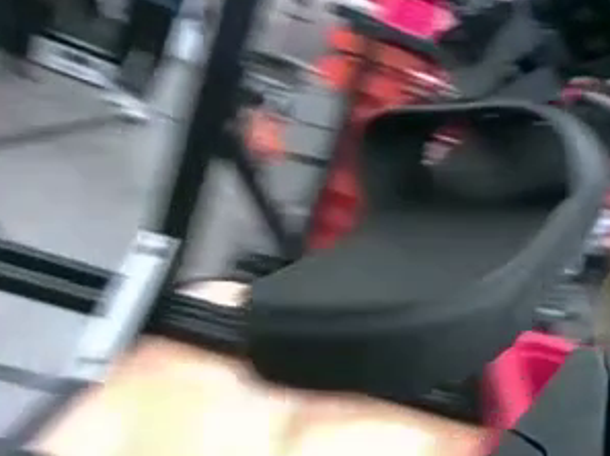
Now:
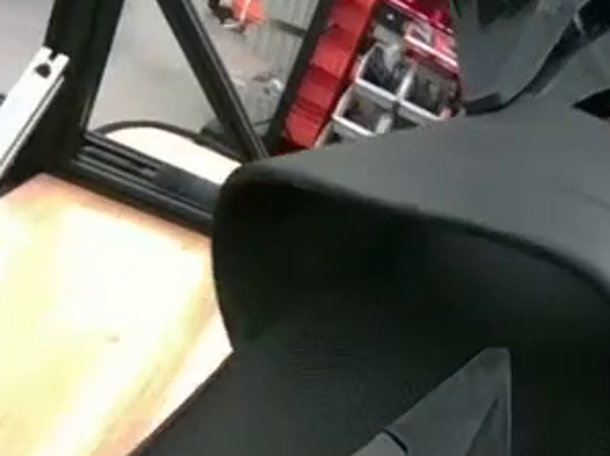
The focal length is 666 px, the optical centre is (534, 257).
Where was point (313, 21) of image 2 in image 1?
[329, 151]
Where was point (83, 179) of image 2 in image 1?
[173, 333]
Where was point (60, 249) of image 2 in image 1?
[169, 397]
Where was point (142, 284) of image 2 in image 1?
[237, 420]
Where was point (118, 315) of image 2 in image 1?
[223, 449]
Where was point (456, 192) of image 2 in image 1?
moved
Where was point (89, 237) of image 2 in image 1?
[189, 384]
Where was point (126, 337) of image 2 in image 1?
out of view
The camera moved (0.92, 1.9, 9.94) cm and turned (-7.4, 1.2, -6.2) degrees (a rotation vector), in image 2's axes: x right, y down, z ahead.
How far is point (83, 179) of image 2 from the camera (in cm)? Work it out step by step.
In image 1: (173, 333)
Lens distortion: too large to triangulate
Depth by eye: about 56.1 cm
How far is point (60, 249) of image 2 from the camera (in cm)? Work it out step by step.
In image 1: (169, 397)
Lens distortion: too large to triangulate
Depth by eye: about 49.6 cm
